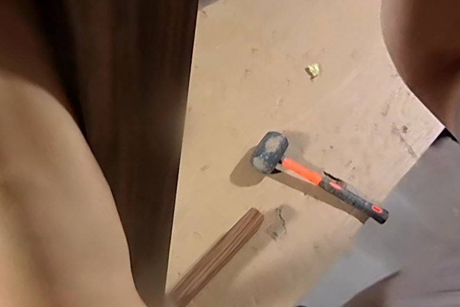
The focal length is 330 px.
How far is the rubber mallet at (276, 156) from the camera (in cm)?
83.1
